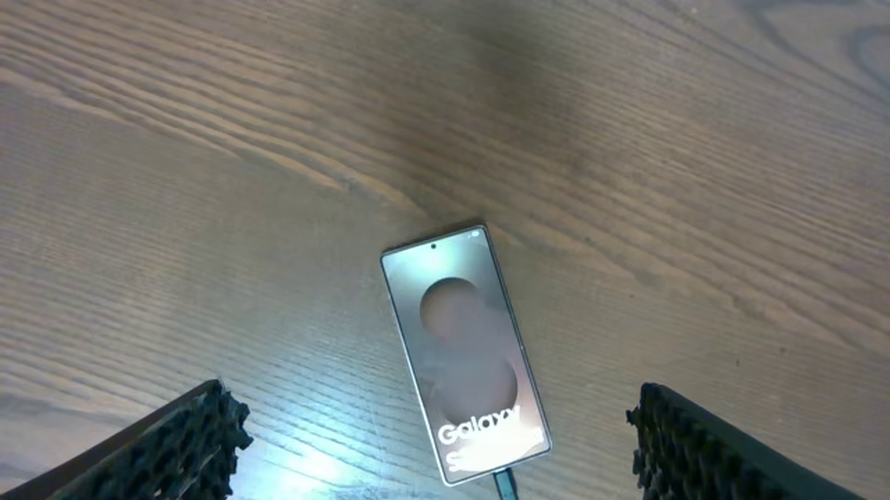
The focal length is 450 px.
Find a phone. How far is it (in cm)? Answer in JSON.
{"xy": [465, 352], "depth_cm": 31.0}
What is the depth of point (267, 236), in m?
0.31
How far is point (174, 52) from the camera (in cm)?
32.1
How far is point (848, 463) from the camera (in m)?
0.34
